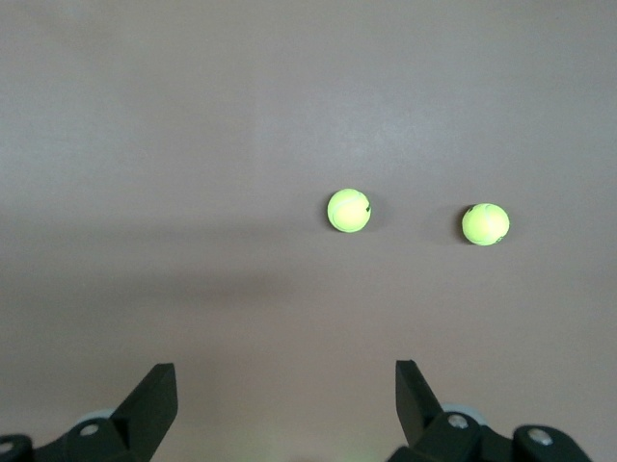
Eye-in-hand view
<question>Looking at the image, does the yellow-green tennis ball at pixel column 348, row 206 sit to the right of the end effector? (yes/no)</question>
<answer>Yes.</answer>
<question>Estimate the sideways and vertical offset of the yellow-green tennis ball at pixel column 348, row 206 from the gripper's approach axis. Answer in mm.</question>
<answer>70 mm right; 53 mm up.</answer>
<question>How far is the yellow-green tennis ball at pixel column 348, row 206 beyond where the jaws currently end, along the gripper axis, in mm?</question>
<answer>400 mm.</answer>
